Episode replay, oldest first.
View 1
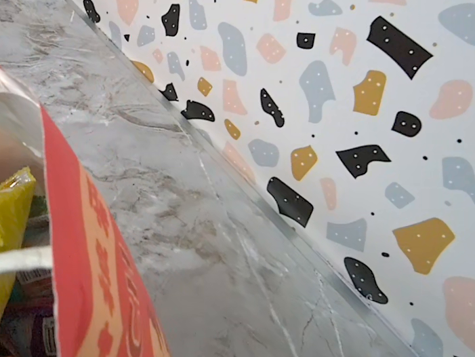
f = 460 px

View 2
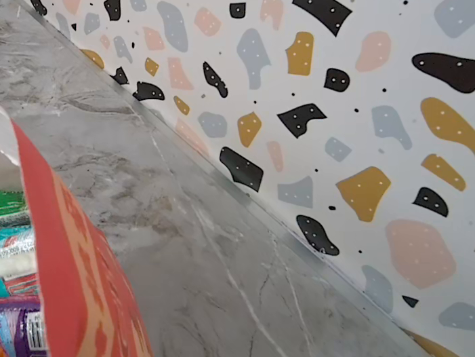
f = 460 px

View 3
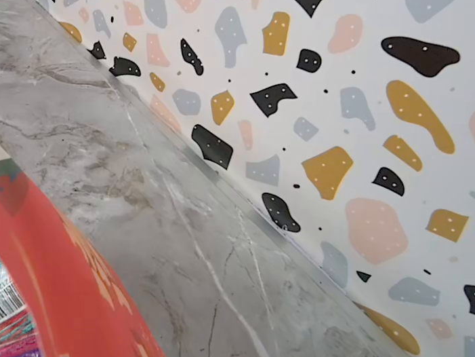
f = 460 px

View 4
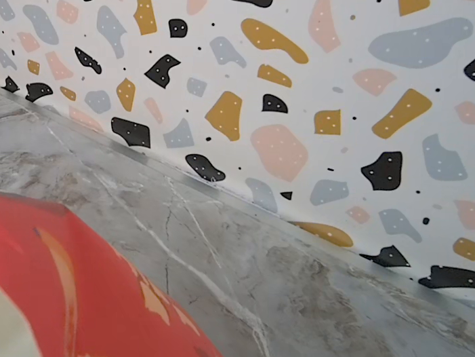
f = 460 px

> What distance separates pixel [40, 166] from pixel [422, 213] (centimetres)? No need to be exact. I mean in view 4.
around 38 centimeters
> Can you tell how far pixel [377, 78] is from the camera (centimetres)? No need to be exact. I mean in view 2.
around 45 centimeters
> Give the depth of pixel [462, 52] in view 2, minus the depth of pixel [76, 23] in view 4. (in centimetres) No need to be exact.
-9 centimeters
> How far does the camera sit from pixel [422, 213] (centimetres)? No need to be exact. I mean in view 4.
around 52 centimeters
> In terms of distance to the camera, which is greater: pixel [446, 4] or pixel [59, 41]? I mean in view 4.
pixel [59, 41]
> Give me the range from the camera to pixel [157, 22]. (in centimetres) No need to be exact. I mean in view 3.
around 54 centimeters
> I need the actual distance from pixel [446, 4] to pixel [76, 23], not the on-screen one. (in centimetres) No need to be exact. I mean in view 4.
around 35 centimeters
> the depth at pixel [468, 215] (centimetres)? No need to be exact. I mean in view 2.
around 47 centimeters
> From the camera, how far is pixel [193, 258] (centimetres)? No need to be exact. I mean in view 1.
around 48 centimeters
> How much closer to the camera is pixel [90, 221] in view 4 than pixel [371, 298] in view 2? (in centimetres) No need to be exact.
9 centimeters
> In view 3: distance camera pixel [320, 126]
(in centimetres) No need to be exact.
around 50 centimeters
